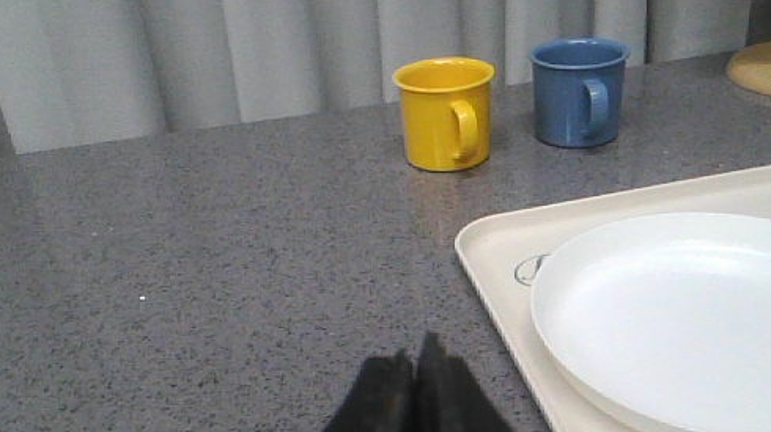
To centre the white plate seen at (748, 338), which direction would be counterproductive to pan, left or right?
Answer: left
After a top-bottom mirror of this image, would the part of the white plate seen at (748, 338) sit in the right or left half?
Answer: right
